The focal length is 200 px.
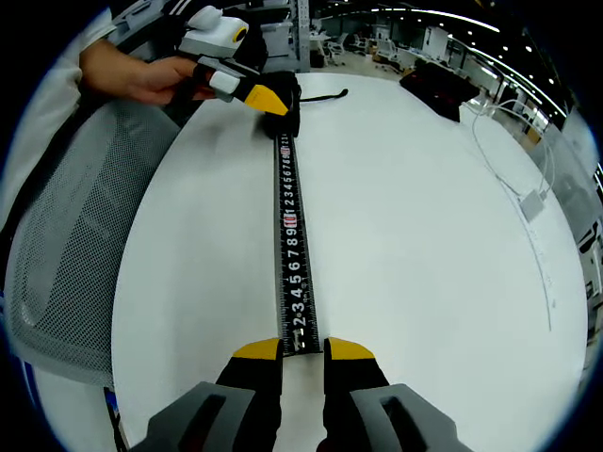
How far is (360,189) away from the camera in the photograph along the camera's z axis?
194mm

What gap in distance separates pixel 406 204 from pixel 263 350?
0.608 feet

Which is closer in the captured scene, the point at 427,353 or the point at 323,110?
the point at 427,353

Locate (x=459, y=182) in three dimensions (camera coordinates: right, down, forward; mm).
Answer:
(217, -81, 208)

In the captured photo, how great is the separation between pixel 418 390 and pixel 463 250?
0.473 ft

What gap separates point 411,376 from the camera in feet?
0.37

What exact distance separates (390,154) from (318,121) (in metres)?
0.12

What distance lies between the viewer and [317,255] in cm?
16.1

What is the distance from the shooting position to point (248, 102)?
0.18m

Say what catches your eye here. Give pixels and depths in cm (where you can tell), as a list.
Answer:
- blade (293, 227): 15.7 cm
- mesh chair (76, 255)
- case (287, 103): 19.7 cm

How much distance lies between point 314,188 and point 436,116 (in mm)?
388

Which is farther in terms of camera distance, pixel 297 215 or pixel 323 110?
pixel 323 110

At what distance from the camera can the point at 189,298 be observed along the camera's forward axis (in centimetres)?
14.3

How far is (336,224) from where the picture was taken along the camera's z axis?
0.17m

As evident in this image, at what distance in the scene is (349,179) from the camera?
0.660 ft

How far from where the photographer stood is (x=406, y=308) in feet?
0.45

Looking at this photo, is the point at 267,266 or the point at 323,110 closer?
the point at 267,266

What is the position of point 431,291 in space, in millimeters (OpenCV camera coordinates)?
(111, 45, 143)
